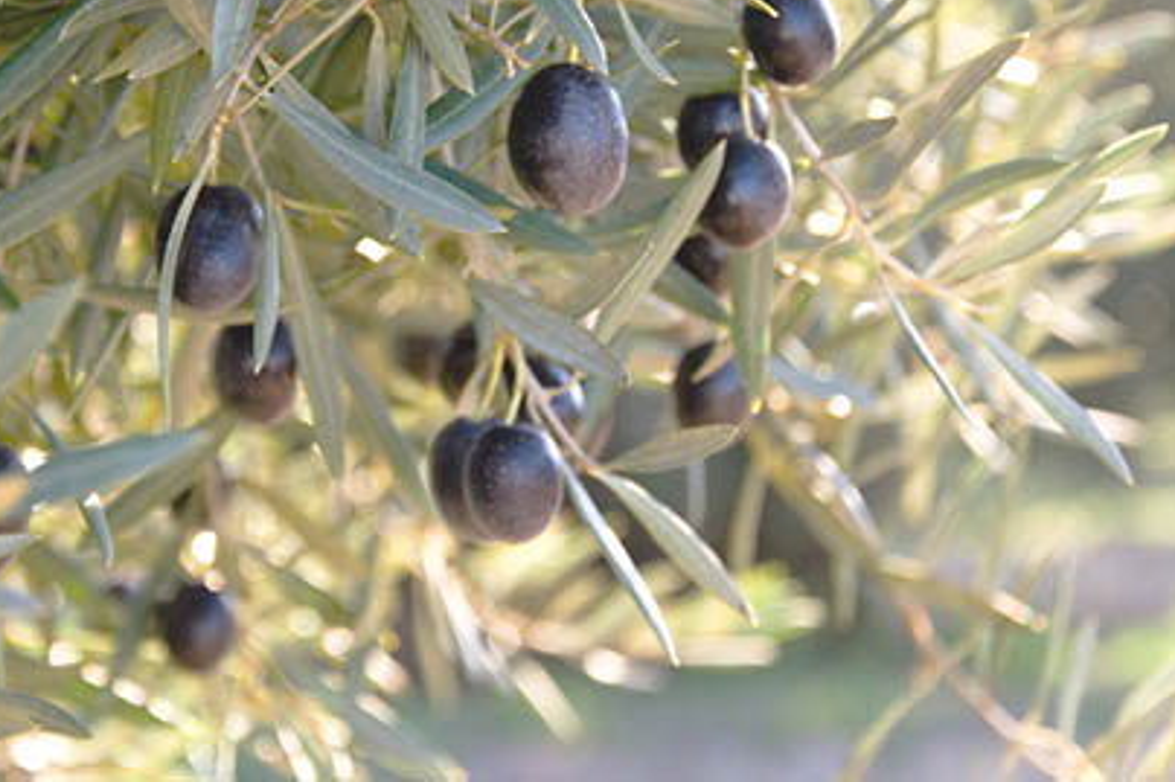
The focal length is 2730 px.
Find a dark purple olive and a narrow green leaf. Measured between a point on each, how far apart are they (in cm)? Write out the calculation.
Dark purple olive: pixel (568, 140), depth ≈ 41.8 cm
Narrow green leaf: pixel (10, 219), depth ≈ 42.3 cm
Difference across the image ≈ 8.8 cm
Depth difference = 42.3 - 41.8 = 0.5 cm
Total distance = √(difference across the image² + depth difference²) = √(8.8² + 0.5²) = 8.8 cm
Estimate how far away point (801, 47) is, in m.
0.45
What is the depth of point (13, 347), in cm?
31.2
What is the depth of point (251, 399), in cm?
50.4
